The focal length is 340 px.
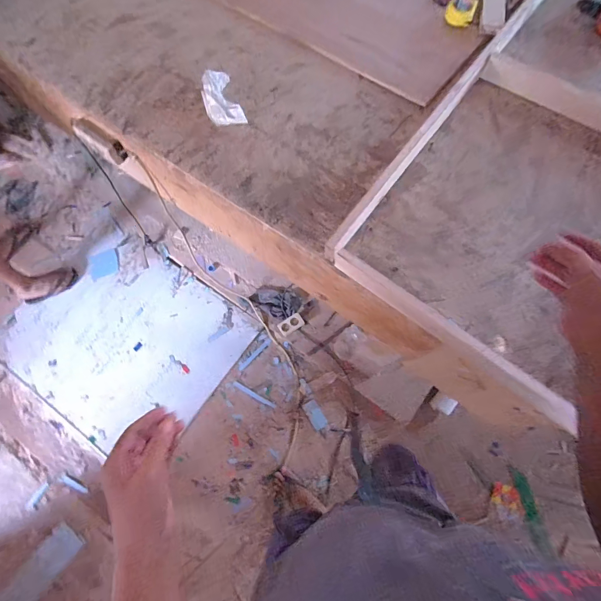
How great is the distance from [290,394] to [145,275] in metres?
0.85

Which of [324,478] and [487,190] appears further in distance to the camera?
[324,478]

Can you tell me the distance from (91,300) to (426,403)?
1508 mm

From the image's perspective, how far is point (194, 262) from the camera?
155.6cm

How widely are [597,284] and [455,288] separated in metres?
0.27

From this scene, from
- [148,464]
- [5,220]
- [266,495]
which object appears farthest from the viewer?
[5,220]

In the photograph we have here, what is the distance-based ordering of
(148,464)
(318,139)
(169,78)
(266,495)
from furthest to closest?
(266,495), (169,78), (318,139), (148,464)

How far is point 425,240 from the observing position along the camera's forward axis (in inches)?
27.77

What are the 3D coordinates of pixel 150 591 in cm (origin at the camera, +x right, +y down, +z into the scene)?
(-14.9, 28.8, 31.1)

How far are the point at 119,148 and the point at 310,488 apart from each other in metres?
1.29

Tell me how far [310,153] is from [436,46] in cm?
45.7

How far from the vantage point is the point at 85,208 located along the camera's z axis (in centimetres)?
166.1

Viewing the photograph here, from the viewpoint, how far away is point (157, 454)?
1.213 ft

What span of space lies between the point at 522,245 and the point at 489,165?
0.19 metres

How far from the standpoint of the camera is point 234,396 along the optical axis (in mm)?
1370

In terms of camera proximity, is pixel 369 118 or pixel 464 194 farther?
pixel 369 118

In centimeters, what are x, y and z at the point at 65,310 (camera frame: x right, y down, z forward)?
(-104.2, 5.1, 147.2)

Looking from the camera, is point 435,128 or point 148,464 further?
point 435,128

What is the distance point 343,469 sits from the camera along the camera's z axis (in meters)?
1.28

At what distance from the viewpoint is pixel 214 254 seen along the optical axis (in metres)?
1.56

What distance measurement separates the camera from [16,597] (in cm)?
108.1

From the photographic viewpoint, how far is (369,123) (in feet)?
2.69

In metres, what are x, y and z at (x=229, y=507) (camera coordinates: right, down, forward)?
(-0.273, 0.804, 1.247)
